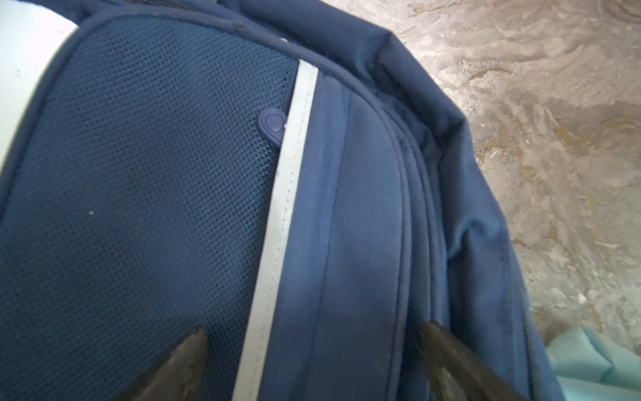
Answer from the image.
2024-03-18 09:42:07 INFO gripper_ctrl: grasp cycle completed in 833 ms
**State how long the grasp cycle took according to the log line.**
The grasp cycle took 833 ms.

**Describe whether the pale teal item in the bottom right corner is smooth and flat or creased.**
The pale teal item looks creased and folded.

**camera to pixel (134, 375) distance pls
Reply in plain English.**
The image puts pixel (134, 375) at a depth of 8.4 cm.

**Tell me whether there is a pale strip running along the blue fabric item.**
Yes, there is.

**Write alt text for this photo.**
Close-up of a navy blue bag with a mesh panel and a pale stripe, lying on a mottled, shiny surface.

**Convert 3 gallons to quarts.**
12 quarts

